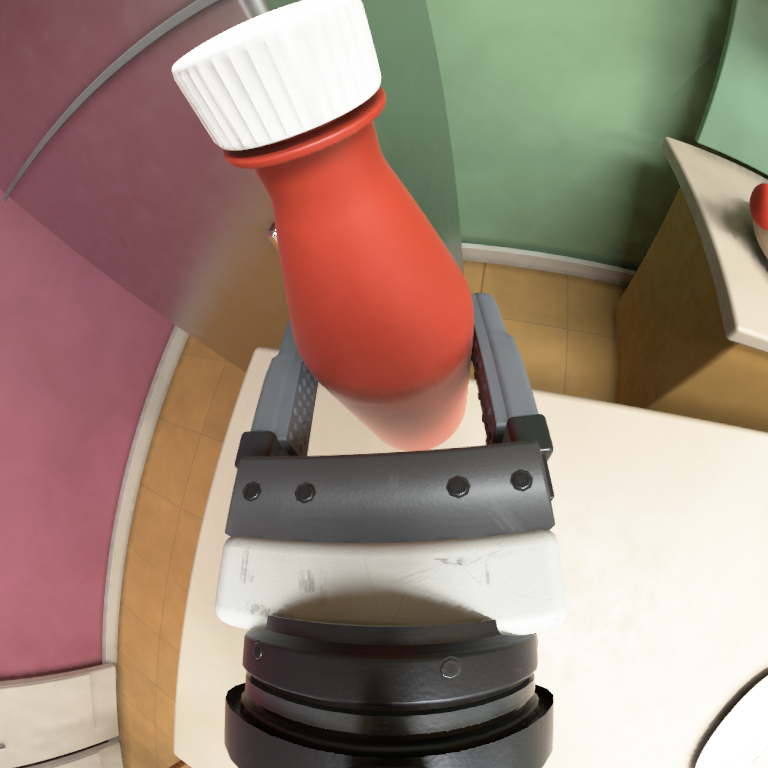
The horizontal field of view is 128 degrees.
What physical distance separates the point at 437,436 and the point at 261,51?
0.490 feet

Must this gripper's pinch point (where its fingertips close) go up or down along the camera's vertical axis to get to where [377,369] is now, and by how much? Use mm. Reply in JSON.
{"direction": "down", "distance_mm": 22}

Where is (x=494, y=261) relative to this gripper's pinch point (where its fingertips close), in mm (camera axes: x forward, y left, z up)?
(1424, -536, 572)

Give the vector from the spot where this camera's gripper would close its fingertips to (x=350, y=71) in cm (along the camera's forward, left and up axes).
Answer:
(-9.8, 0.7, 1.4)

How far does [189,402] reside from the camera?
5.680 ft

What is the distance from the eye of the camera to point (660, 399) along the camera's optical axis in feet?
2.737

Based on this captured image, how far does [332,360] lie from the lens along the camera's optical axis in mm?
83

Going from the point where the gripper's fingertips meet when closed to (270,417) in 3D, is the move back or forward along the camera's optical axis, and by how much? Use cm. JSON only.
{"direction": "back", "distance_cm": 3.3}

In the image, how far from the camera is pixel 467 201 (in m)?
1.319

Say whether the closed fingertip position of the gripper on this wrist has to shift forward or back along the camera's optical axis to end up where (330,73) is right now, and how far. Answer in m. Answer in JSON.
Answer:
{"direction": "back", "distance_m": 0.099}

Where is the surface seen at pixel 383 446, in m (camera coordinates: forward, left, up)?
(0.425, 0.001, -0.078)

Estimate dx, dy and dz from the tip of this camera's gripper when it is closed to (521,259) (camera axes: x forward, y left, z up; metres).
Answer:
(1.347, -0.649, 0.565)

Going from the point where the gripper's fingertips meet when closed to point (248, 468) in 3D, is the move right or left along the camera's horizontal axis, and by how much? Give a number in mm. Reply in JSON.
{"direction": "left", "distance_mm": 34}

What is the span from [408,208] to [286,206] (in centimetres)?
2.3

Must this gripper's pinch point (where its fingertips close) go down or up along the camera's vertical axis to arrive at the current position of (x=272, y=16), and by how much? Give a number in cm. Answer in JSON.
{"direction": "up", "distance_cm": 2.1}

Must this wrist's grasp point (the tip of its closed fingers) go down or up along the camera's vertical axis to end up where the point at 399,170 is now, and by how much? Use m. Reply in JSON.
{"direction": "up", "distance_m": 0.322}

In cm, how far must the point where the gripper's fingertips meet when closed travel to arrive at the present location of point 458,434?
30.6

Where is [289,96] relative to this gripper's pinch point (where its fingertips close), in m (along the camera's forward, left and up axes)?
(-0.098, 0.014, 0.009)

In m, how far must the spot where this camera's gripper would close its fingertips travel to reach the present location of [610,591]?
0.416

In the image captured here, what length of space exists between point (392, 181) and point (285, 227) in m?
0.021
